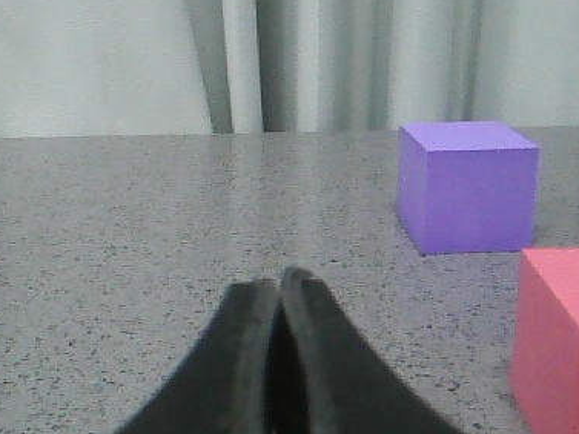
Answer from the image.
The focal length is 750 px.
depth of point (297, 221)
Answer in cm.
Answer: Somewhere near 46.7 cm.
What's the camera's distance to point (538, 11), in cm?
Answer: Roughly 65.1 cm from the viewpoint.
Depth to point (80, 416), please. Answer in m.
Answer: Close to 0.285 m.
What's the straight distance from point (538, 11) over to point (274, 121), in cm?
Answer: Somewhere around 25.1 cm.
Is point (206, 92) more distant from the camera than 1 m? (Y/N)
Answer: N
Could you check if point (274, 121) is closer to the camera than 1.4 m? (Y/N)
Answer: Y
